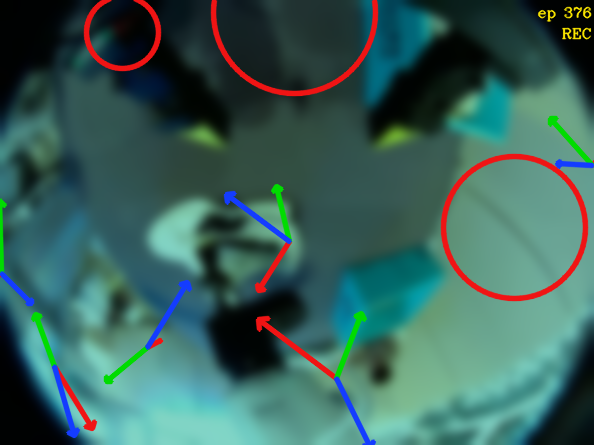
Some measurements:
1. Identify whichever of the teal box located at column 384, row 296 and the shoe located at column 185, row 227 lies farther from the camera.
teal box
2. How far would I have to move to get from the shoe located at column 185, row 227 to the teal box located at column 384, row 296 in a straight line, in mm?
463
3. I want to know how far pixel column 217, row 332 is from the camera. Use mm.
160
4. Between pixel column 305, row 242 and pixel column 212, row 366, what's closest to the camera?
pixel column 305, row 242
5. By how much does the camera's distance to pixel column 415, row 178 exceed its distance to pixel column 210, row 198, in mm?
71
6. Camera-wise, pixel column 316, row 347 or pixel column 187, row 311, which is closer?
pixel column 187, row 311
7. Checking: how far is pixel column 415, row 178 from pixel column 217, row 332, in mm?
470
